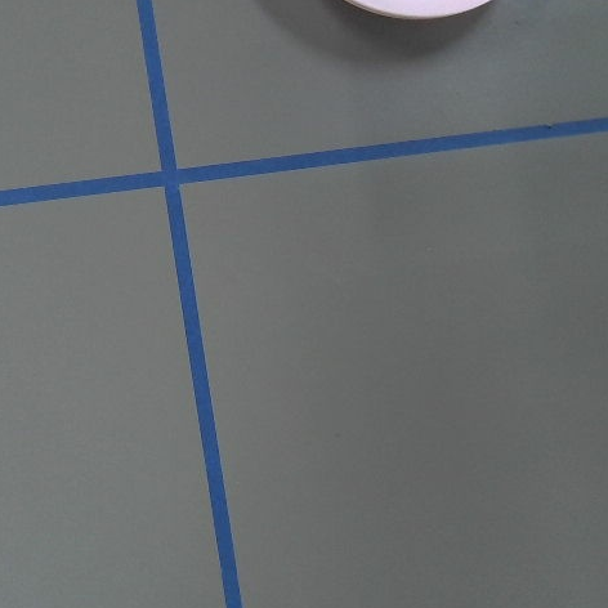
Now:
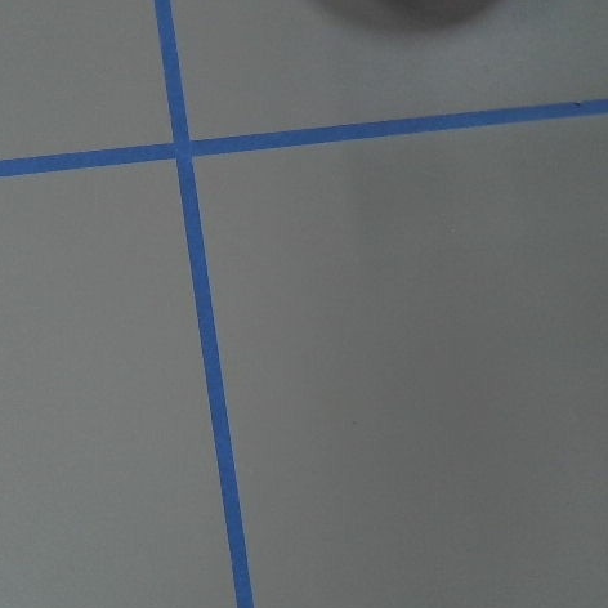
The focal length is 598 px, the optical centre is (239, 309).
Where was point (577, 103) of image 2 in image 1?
[548, 126]
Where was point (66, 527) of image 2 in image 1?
[62, 538]
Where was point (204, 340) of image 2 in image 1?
[192, 358]
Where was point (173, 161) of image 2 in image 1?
[161, 189]
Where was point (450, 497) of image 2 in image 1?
[431, 507]
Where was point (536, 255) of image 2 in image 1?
[511, 272]
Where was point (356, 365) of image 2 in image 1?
[338, 380]
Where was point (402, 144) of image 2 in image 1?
[380, 169]
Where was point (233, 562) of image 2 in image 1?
[223, 571]
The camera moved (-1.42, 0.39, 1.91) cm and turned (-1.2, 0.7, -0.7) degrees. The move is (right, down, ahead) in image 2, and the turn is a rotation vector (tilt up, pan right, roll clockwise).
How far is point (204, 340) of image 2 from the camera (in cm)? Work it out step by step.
Match in image 1: (192, 358)
Lens distortion: small
Without the rotation = (192, 358) rotated by (1.2, -0.7, 0.7) degrees = (184, 345)
Shift in x = 184 - 204 = -20 px
Pixels from centre = 184 - 239 = -55 px
Depth = (focal length * move right - pixels from centre * move ahead) / shift = (598 * (-1.42) - (-55) * 1.91) / (-20) = (-849.16 - (-105.05)) / (-20) = -744.11 / (-20) = 37.2 cm
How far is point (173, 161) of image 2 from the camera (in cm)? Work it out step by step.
Match in image 1: (161, 189)
Lens distortion: small
Without the rotation = (161, 189) rotated by (1.2, -0.7, 0.7) degrees = (155, 175)
Shift in x = 155 - 173 = -18 px
Pixels from centre = 155 - 239 = -84 px
Depth = (focal length * move right - pixels from centre * move ahead) / shift = (598 * (-1.42) - (-84) * 1.91) / (-18) = (-849.16 - (-160.44)) / (-18) = -688.72 / (-18) = 38.3 cm
